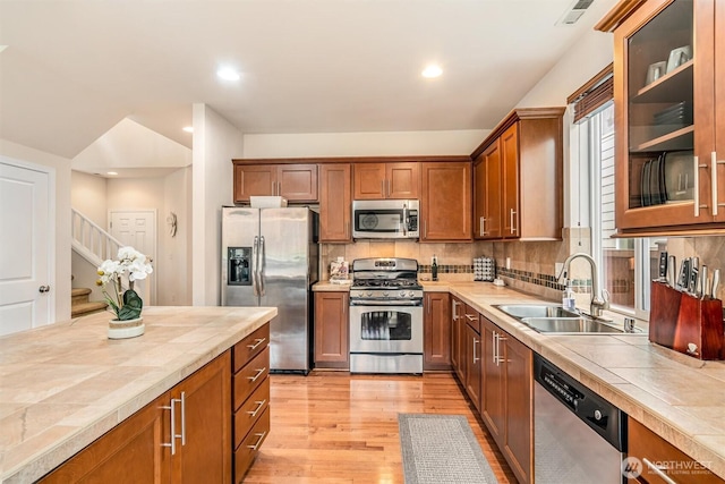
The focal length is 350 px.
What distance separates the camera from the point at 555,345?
1.50 m

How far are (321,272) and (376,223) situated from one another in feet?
3.12

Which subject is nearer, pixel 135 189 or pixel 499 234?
pixel 499 234

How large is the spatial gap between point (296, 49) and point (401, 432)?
2.85 m

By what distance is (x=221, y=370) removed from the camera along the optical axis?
5.33 feet

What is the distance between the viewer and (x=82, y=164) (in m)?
5.73

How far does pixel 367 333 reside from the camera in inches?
145

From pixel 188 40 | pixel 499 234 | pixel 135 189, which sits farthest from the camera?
pixel 135 189

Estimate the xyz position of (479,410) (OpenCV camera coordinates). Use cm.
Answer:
(87, 125, 260)

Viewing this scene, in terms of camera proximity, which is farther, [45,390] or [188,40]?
[188,40]

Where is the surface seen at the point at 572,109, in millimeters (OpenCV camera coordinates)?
(1447, -913, 2408)

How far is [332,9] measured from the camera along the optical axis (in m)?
2.06

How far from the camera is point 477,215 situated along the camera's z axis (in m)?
3.83

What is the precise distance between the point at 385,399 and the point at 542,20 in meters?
3.05

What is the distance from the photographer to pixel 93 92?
10.4 ft

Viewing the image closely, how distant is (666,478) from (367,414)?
2224 millimetres

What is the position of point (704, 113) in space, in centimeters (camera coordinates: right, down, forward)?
(109, -41, 112)

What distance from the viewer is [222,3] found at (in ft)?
6.62

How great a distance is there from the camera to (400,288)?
3.74 metres

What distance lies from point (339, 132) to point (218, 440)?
11.9 ft

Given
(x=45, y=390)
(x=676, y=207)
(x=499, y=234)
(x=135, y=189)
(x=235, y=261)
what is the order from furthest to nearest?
(x=135, y=189)
(x=235, y=261)
(x=499, y=234)
(x=676, y=207)
(x=45, y=390)

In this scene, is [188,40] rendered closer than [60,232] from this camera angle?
Yes

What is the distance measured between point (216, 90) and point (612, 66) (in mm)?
2979
